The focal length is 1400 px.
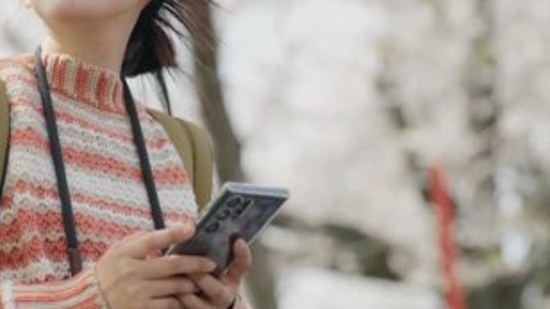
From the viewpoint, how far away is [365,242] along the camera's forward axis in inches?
482

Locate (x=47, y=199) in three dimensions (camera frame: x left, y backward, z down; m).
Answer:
(0.28, -1.74, 0.06)

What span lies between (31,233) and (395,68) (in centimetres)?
988

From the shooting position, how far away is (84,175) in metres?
1.83

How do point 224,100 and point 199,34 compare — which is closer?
point 199,34

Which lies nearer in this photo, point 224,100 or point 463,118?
point 224,100

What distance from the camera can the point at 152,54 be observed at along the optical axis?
2.16 meters

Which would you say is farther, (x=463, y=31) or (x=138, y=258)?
(x=463, y=31)

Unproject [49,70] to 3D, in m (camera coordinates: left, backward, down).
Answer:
(0.31, -1.90, -0.11)

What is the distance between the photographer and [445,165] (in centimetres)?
1090

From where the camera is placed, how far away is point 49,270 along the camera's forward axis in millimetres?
1702

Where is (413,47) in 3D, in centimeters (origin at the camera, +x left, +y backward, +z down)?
(-109, -1110, -85)

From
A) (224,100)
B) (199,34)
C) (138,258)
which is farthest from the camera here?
(224,100)

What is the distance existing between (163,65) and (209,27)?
27cm

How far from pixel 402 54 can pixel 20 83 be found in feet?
31.2

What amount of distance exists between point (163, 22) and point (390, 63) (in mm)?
9412

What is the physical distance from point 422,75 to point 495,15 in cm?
77

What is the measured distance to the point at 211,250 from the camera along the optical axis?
1638 mm

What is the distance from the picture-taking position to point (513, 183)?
36.8ft

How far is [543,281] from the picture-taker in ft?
38.5

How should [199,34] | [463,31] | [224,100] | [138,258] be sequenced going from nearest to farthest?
[138,258] < [199,34] < [224,100] < [463,31]

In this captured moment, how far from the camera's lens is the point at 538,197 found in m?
11.1

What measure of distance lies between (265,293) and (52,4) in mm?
4629
